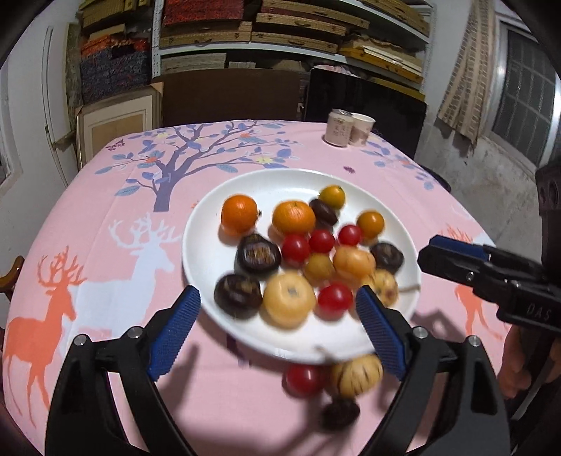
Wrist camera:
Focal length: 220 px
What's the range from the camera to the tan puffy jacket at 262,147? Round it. Not in this picture.
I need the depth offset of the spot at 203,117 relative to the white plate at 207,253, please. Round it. Approx. 89 cm.
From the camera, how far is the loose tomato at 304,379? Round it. Approx. 13 cm.
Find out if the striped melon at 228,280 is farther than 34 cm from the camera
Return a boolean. No striped melon in view.
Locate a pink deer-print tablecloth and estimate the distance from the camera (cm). 105,281, 17 cm
